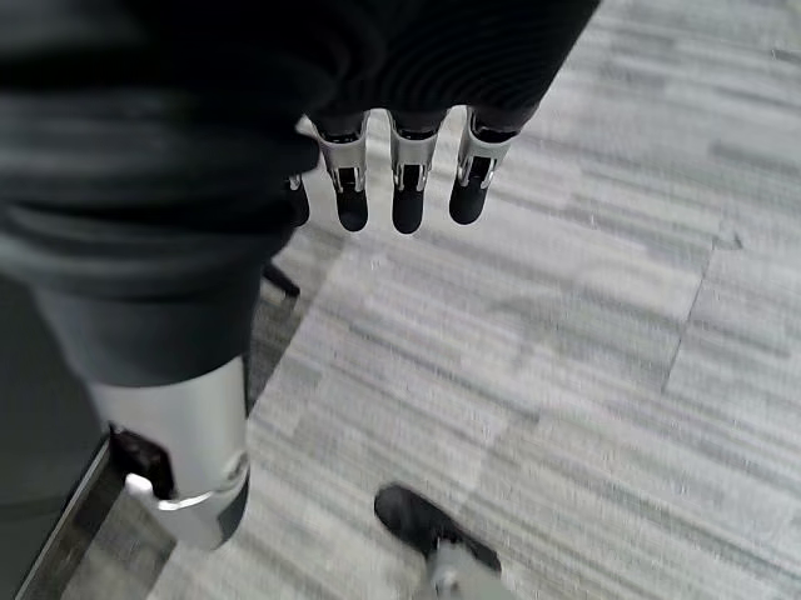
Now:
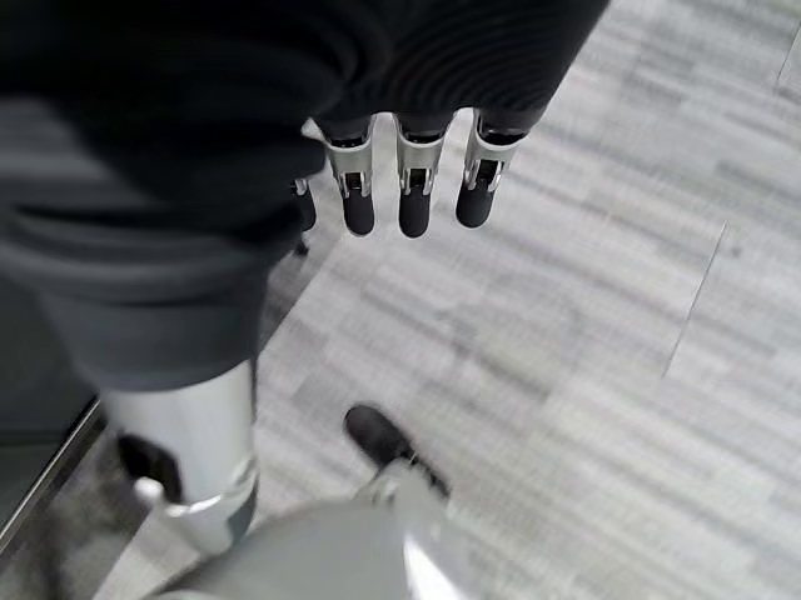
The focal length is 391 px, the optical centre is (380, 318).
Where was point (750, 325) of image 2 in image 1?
[759, 323]
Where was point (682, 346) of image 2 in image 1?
[682, 356]
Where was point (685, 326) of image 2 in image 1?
[683, 333]
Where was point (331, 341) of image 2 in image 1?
[324, 377]
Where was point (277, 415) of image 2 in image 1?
[276, 457]
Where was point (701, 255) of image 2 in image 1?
[698, 251]
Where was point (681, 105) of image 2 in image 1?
[665, 88]
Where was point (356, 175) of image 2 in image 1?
on the gripper
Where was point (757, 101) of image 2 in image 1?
[752, 71]
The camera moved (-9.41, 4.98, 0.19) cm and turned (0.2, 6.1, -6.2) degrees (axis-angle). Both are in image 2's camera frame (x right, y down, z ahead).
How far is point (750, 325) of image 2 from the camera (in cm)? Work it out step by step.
In image 1: (759, 323)
Lens distortion: small
Corrected for the turn = (759, 323) rotated by (-0.2, -6.1, 6.2) degrees = (683, 359)
Disparity in x = 683 - 750 = -67 px
Pixels from centre = 683 - 380 = 303 px
Depth = (focal length * move right - pixels from centre * move ahead) / disparity = (391 * (-9.41) - 303 * 0.19) / (-67) = (-3679.31 - 57.57) / (-67) = -3736.88 / (-67) = 55.8 cm
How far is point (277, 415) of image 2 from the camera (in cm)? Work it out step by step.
In image 1: (276, 457)
Lens distortion: small
Corrected for the turn = (276, 457) rotated by (-0.2, -6.1, 6.2) degrees = (215, 449)
Disparity in x = 215 - 277 = -62 px
Pixels from centre = 215 - 380 = -165 px
Depth = (focal length * move right - pixels from centre * move ahead) / disparity = (391 * (-9.41) - (-165) * 0.19) / (-62) = (-3679.31 - (-31.35)) / (-62) = -3647.96 / (-62) = 58.8 cm
